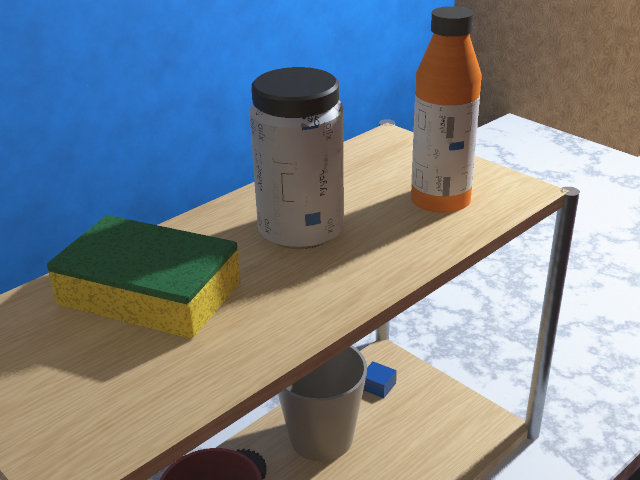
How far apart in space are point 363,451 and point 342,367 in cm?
8.3

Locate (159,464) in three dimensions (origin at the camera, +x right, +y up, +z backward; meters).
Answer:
(-0.087, -0.121, -0.440)

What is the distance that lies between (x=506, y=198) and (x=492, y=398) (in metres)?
0.286

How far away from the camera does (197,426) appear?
0.454 metres

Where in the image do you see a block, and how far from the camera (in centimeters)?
[379, 379], 85.0 centimeters

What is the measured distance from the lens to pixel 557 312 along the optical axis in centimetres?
73.1

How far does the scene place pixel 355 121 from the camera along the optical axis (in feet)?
4.728

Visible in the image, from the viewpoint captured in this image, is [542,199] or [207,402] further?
[542,199]

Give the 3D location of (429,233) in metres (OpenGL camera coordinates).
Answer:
(0.083, 0.005, -0.622)

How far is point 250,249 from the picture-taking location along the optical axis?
1.996 ft

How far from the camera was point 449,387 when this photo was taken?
34.02 inches

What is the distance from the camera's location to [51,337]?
52.4cm

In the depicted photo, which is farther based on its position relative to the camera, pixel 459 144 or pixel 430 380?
pixel 430 380

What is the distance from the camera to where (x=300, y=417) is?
744 mm

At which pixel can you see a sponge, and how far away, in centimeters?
[146, 275], 52.1 centimeters

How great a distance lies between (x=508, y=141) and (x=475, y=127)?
808mm

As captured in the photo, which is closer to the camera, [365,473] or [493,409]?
[365,473]

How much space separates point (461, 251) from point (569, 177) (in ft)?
2.459

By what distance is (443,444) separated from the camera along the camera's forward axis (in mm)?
796
